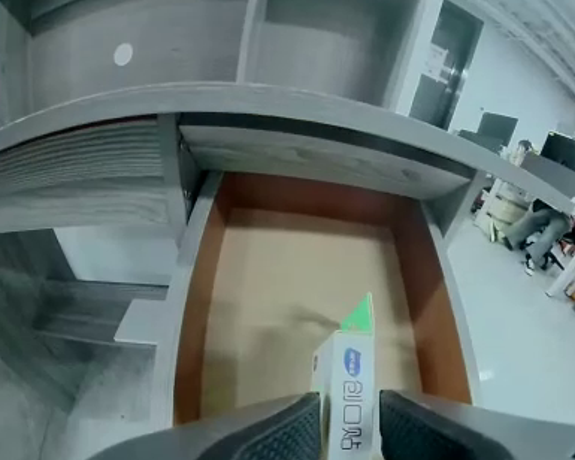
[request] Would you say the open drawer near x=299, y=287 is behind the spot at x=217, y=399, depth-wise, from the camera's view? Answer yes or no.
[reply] Yes.
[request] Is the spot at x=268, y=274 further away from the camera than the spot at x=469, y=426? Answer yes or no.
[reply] Yes.
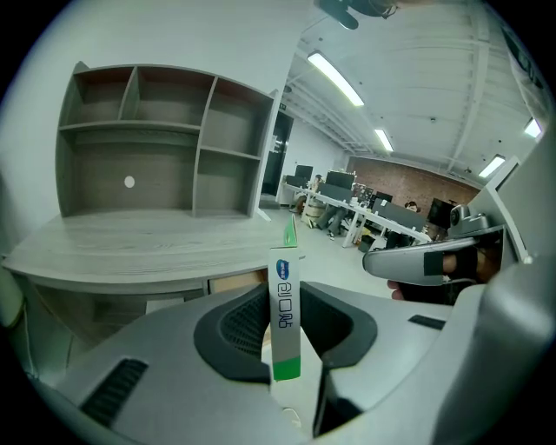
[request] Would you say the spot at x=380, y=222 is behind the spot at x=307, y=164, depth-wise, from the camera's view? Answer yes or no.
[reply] No.
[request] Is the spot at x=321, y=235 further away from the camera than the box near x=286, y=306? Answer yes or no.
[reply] Yes.
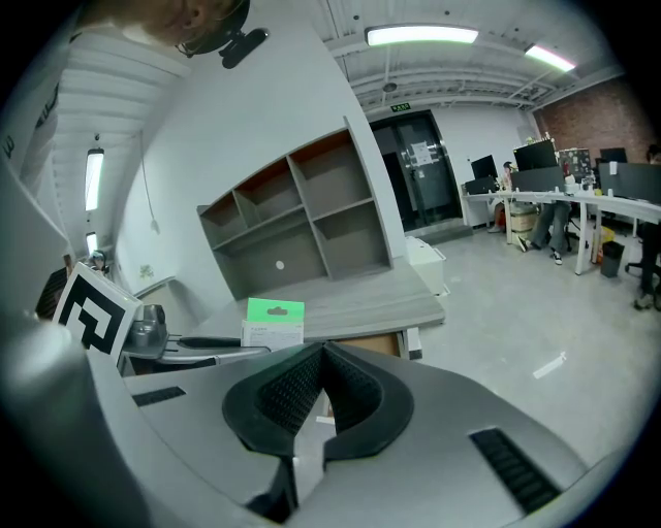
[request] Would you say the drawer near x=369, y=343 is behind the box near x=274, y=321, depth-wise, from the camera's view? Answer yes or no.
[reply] Yes.
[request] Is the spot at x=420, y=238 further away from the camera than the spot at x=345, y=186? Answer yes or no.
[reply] Yes.
